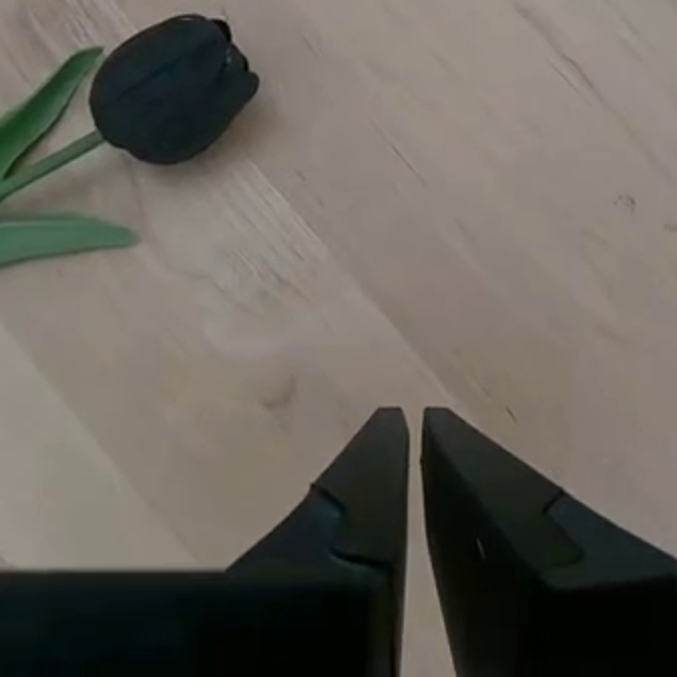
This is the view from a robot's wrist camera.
| the black tulip at (173, 87) measured width | 0.04 metres |
